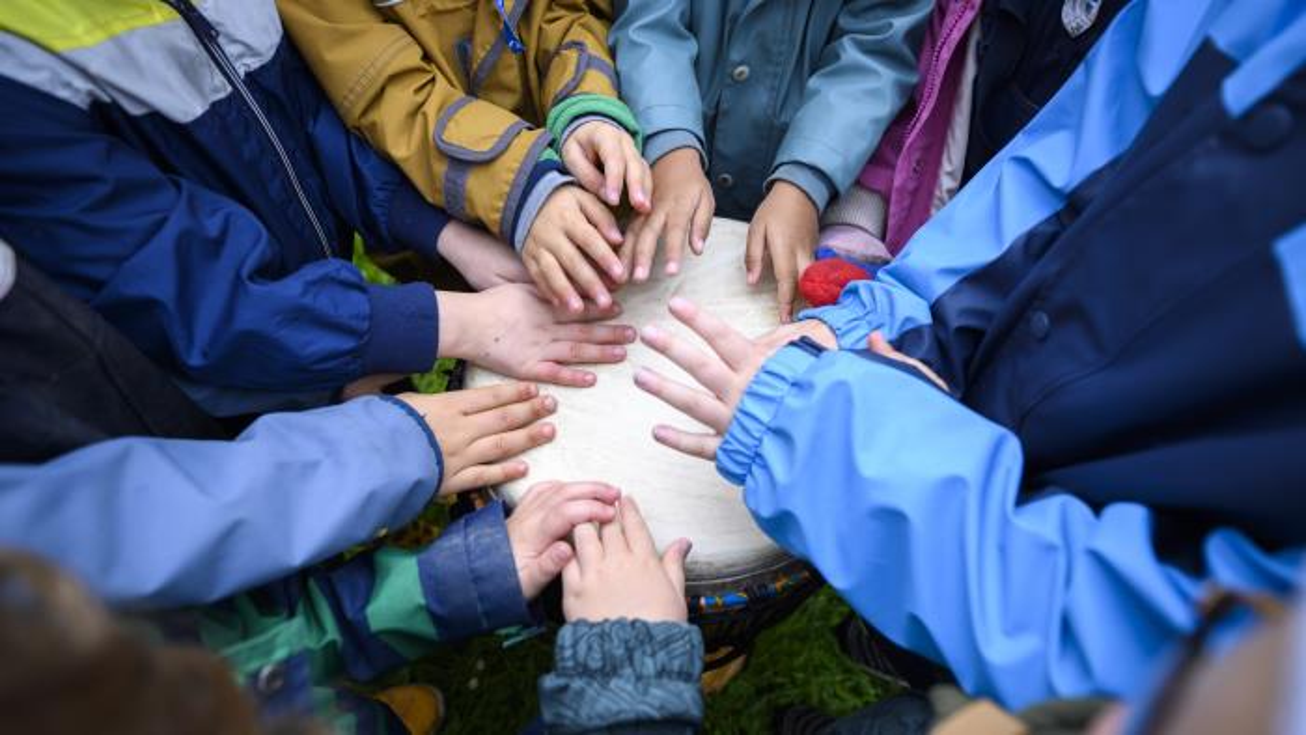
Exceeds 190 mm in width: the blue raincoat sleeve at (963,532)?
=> no
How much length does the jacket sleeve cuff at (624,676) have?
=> 100 mm
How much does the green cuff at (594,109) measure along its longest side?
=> 77 mm
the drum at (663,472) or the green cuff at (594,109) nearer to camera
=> the drum
